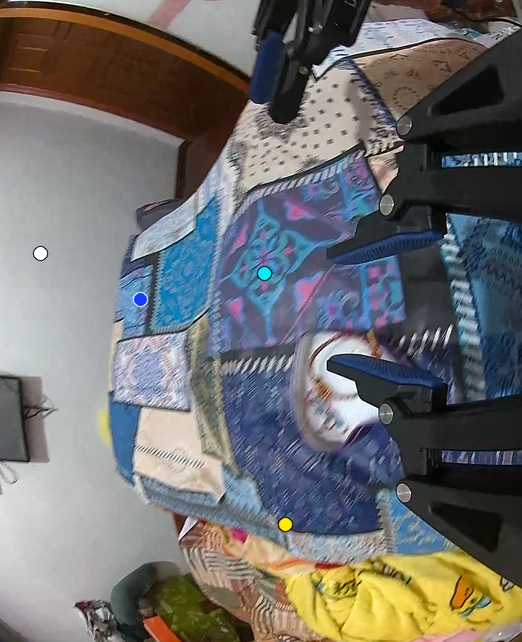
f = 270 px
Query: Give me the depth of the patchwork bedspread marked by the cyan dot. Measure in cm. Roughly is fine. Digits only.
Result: 28
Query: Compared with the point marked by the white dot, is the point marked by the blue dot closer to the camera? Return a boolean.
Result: true
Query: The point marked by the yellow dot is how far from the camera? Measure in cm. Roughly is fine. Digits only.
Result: 24
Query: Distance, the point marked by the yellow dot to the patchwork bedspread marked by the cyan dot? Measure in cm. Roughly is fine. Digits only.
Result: 28
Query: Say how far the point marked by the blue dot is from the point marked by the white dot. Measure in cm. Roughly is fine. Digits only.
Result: 97
